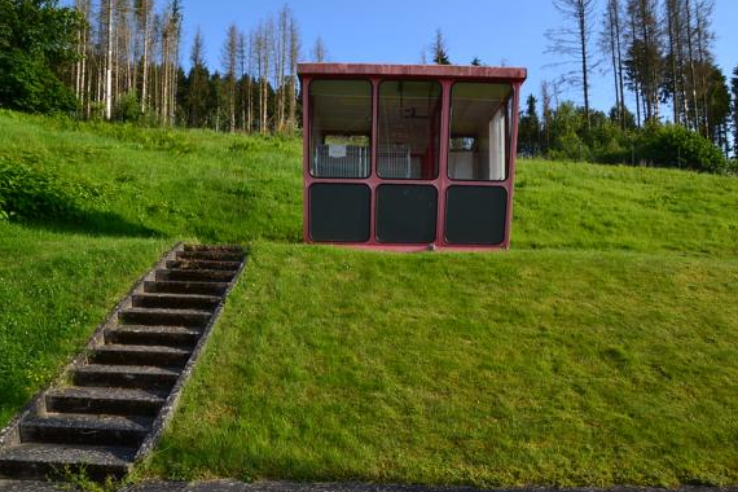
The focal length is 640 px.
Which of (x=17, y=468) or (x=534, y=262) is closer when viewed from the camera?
(x=17, y=468)

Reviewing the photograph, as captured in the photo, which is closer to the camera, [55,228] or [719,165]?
[55,228]

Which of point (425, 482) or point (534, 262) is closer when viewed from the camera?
point (425, 482)

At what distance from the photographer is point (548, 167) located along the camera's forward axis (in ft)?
73.0

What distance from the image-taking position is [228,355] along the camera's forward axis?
22.4ft

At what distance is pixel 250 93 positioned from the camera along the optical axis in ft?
174

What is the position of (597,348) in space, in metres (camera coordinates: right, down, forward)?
(2.53, 1.14, 7.13)

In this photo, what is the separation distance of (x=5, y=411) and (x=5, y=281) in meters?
2.69

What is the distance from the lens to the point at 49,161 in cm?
1551

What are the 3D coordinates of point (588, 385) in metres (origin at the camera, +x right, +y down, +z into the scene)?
(2.21, 1.40, 6.49)

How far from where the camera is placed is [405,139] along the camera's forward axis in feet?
36.4

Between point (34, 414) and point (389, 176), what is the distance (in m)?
6.38

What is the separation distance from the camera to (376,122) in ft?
34.0

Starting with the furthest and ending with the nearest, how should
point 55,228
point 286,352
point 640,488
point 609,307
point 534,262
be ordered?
point 55,228
point 534,262
point 609,307
point 286,352
point 640,488

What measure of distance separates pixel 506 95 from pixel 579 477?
6995mm

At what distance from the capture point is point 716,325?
25.5 ft

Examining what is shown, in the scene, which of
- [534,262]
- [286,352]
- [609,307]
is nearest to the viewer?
[286,352]

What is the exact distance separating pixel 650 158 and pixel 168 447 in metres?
27.6

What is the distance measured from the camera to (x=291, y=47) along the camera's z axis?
51923 mm

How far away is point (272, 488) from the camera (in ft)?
16.6

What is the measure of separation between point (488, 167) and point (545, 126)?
4467 cm

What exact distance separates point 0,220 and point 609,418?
10.2 meters

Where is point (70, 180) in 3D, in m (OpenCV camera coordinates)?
(-6.40, -1.40, 13.85)
